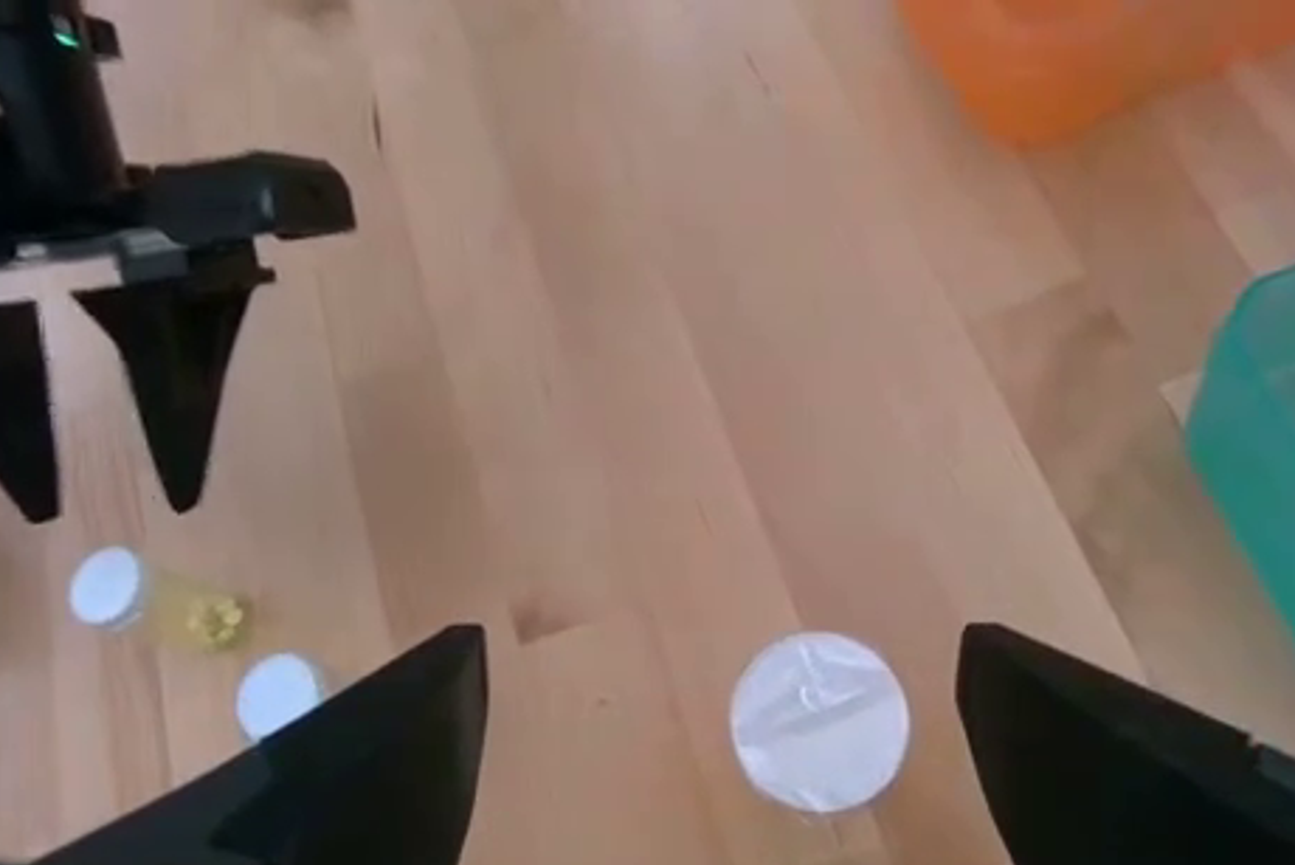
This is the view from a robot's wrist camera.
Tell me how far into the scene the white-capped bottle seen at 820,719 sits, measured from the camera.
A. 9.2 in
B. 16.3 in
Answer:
A
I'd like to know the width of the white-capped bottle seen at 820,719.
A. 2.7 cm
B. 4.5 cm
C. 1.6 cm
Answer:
B
